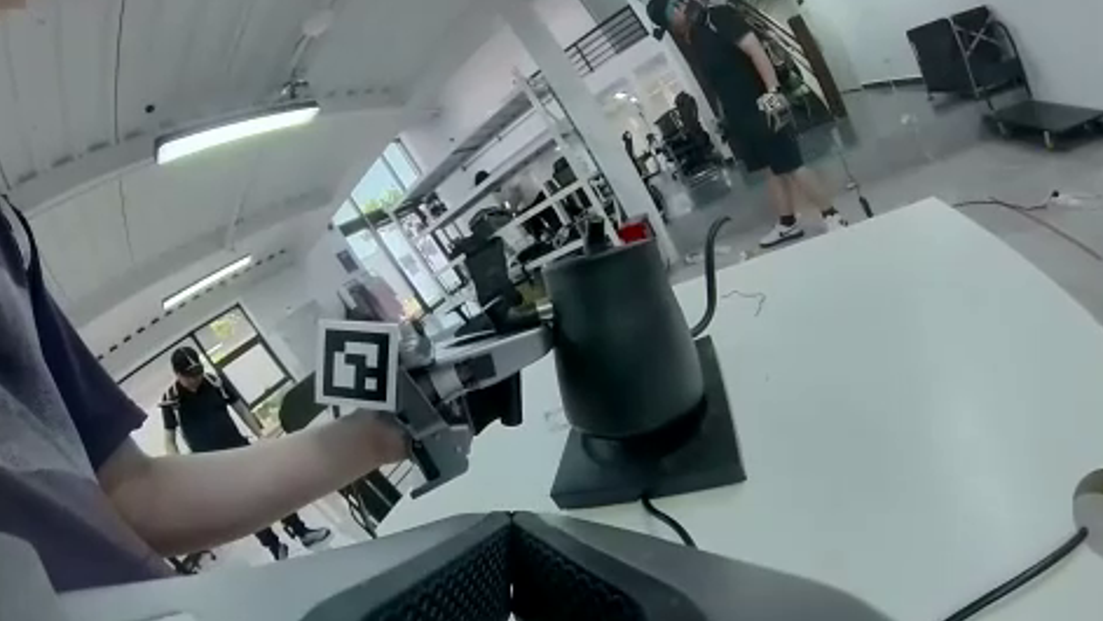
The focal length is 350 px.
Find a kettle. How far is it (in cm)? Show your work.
Location: (621, 340)
Opposite edges: (636, 243), (643, 440)
Size in the image = sqrt((643 - 636)^2 + (440 - 243)^2) = 197 px
True size: about 15.7 cm
Distance = focal length * true size / size in the image = 350 * 15.7 / 197 = 27.9 cm
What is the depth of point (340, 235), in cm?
481.5
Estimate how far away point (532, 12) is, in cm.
233.5
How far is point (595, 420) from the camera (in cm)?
28.7
